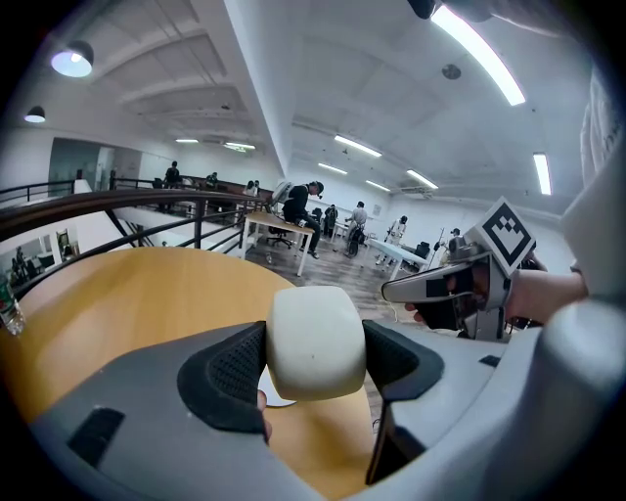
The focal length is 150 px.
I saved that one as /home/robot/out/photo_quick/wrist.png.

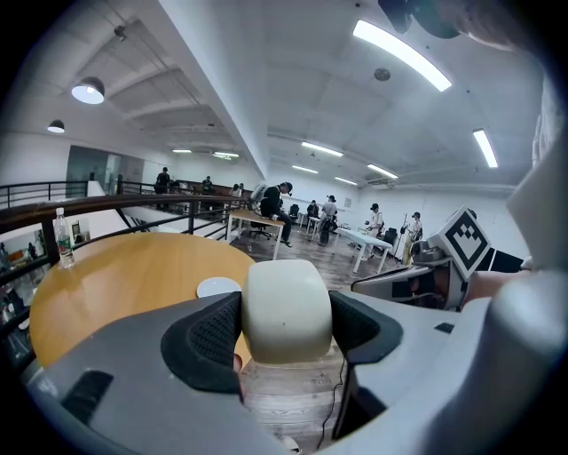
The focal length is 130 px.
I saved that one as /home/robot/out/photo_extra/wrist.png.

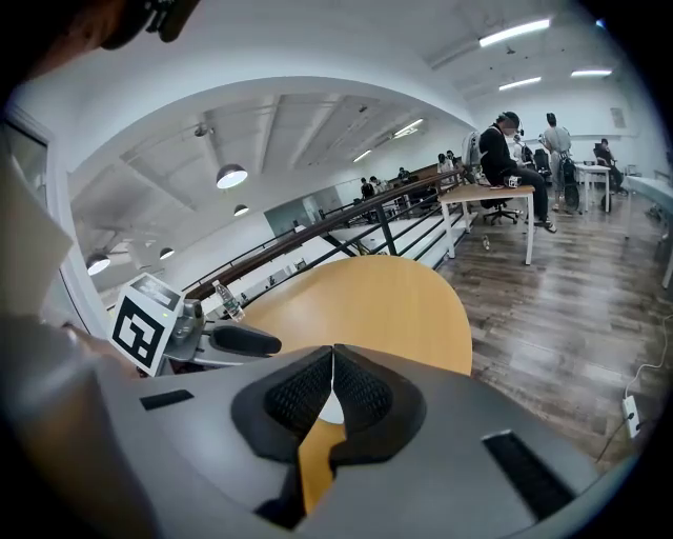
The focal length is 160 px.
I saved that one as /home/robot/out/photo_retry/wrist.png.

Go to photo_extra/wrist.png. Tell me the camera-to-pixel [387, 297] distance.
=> Pixel [387, 297] has a depth from the camera of 0.13 meters.
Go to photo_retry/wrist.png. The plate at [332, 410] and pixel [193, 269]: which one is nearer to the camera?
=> Looking at the plate at [332, 410] and pixel [193, 269], the camera sits closer to the plate at [332, 410].
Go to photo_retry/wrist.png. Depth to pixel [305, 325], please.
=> Pixel [305, 325] is at a depth of 0.50 meters.
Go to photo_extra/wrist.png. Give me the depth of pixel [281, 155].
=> The distance from the camera to pixel [281, 155] is 5.76 meters.
